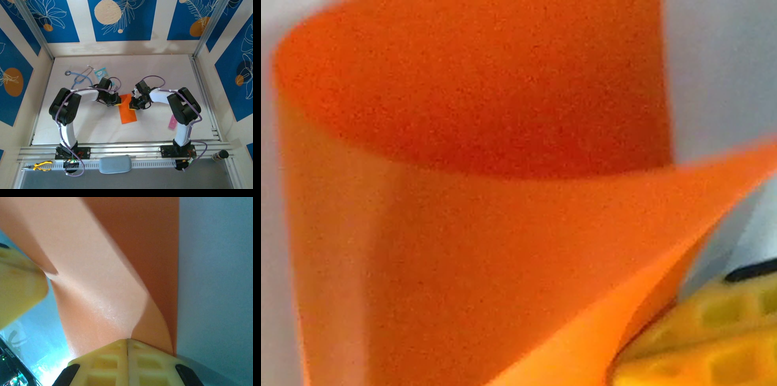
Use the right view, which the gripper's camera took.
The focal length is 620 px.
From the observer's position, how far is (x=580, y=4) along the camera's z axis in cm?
10.6

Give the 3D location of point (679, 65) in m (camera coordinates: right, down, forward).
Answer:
(0.034, -0.027, 0.134)

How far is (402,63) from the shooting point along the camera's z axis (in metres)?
0.08

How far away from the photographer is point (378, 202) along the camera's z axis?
0.09 metres

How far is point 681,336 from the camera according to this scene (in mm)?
145

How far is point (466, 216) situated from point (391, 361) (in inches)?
1.02

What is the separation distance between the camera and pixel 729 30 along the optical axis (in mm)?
145

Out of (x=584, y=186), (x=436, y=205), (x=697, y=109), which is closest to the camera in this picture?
(x=436, y=205)

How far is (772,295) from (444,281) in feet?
0.28

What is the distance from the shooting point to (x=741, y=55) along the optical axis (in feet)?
0.50

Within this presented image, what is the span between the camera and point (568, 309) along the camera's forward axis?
0.418ft

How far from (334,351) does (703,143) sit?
0.331ft

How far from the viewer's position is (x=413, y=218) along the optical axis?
9.1 cm

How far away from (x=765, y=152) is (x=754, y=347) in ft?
0.22

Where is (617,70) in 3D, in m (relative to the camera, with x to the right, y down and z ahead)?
(0.018, -0.023, 0.118)

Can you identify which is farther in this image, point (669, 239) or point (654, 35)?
point (669, 239)

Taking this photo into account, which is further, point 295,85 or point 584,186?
point 584,186

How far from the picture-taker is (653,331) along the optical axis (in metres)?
0.15

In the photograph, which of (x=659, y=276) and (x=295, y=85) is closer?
(x=295, y=85)

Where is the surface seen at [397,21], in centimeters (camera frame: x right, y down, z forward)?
(-1.6, -2.3, 8.1)

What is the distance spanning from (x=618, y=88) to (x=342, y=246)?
0.06m

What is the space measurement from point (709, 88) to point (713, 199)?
0.03 meters

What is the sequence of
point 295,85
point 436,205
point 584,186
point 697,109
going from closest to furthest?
1. point 295,85
2. point 436,205
3. point 584,186
4. point 697,109
